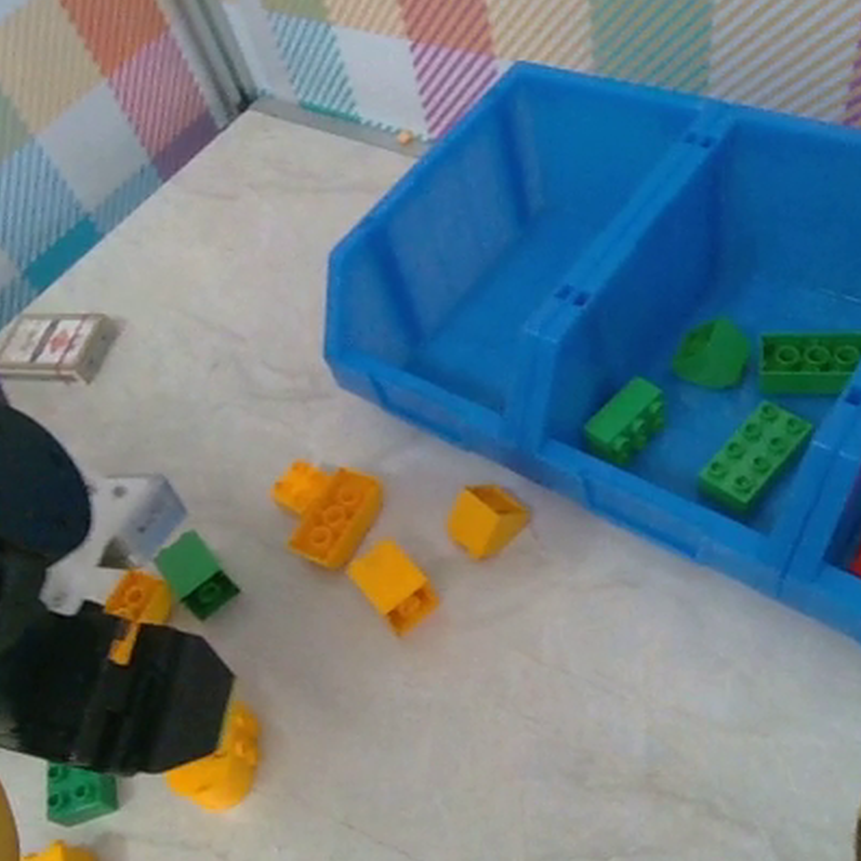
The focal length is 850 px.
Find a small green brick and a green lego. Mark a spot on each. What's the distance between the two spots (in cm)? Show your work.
Small green brick: at (81, 795), depth ≈ 46.2 cm
Green lego: at (769, 440), depth ≈ 47.4 cm
Offset across the image ≈ 42.7 cm
Depth offset = 47.4 − 46.2 = 1.2 cm
Straight-line distance = √(offset across the image² + depth offset²) = √(42.7² + 1.2²) = 42.7 cm
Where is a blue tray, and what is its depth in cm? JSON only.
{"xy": [576, 206], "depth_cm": 60.5}
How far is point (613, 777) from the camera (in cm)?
42.1
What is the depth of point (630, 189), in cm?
56.3
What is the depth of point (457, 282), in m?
0.604
